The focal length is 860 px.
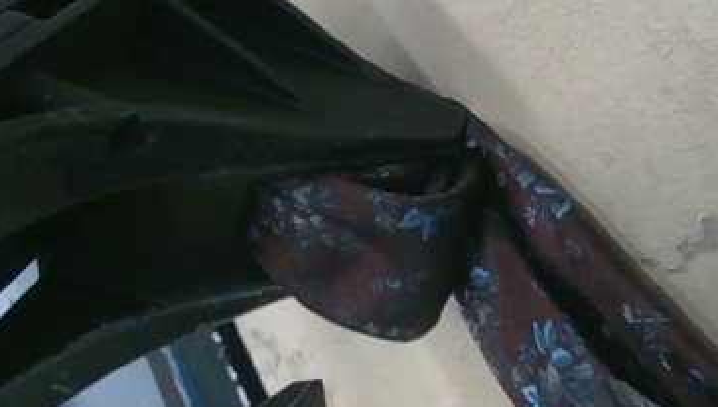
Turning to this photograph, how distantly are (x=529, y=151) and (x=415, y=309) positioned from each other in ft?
0.150

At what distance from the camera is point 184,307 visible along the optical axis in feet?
0.673

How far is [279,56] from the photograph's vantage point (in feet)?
0.674

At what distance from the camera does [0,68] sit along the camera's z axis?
15.9cm

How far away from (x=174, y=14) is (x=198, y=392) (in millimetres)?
297

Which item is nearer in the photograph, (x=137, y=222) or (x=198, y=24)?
(x=198, y=24)

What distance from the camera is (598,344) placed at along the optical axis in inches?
6.86

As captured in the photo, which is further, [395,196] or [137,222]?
[137,222]

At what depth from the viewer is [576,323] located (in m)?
0.178

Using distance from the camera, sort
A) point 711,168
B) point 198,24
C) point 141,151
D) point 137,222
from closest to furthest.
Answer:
point 711,168
point 141,151
point 198,24
point 137,222

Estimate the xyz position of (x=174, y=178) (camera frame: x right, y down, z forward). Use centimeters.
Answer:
(-3.6, -0.5, 17.7)

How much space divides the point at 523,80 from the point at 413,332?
0.066 metres

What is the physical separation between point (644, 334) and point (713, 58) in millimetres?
55

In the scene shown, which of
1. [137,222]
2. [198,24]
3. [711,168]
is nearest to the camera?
[711,168]

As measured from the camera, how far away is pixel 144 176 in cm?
17.3

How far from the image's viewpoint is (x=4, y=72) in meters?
0.160

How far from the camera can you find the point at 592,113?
173mm

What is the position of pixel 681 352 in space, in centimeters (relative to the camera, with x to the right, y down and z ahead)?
(6.1, 2.8, 15.5)

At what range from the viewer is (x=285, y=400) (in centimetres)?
13.1

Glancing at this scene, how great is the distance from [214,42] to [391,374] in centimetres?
12.9

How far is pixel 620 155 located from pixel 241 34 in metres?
0.094

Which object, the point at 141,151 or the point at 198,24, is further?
the point at 198,24

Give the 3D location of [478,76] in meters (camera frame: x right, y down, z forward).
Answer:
(0.029, -0.031, 0.205)
